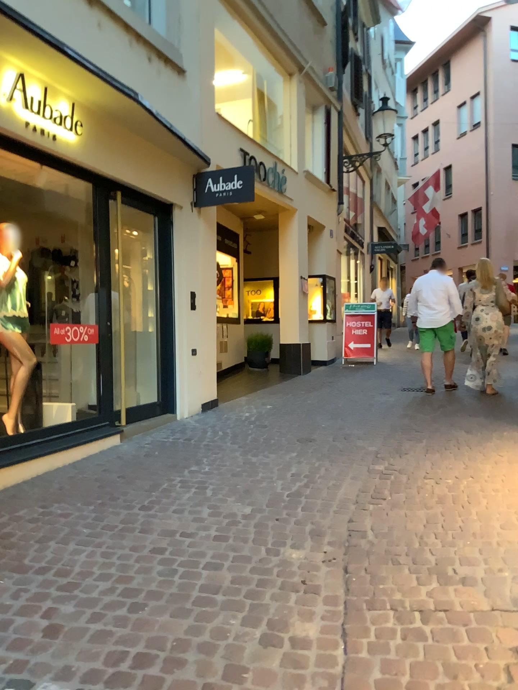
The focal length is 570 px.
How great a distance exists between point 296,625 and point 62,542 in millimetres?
1399

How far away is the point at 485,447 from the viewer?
4.52 metres

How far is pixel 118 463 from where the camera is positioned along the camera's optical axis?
443 cm

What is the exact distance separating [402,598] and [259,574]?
0.65 m

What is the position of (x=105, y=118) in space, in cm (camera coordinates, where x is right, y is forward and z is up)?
(-128, 479, 183)

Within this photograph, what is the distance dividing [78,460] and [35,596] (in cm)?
201

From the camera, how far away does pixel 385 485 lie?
3852 millimetres

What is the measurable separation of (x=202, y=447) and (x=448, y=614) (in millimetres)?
2912

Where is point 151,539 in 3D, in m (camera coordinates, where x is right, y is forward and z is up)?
(-0.57, 3.05, -1.07)

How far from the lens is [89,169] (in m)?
4.65

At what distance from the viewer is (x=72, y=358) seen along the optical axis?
16.1ft

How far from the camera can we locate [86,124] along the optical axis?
455 centimetres

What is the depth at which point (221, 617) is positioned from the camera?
2328 millimetres

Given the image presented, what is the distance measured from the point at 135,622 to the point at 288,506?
4.64 feet

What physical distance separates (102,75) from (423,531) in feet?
12.2

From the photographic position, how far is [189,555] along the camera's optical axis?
286 centimetres

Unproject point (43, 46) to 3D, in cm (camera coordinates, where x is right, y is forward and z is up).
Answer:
(-139, 370, 189)

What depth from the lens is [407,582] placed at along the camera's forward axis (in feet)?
8.41
